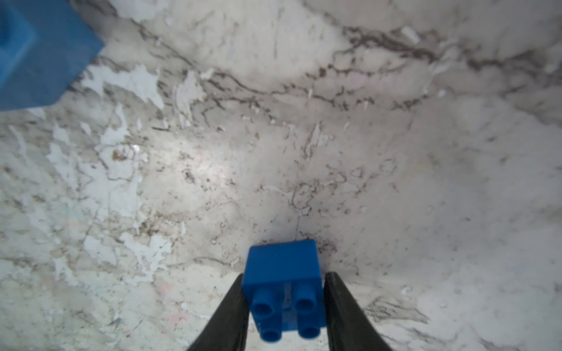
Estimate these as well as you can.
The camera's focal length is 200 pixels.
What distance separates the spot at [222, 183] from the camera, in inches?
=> It's about 3.2 inches away.
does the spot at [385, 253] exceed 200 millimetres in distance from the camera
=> No.
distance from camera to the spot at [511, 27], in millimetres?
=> It's roughly 59 millimetres from the lens.
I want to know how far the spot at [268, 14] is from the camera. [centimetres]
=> The depth is 5.9 centimetres.
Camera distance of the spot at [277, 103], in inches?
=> 2.7 inches.
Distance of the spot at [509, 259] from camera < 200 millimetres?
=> Yes.
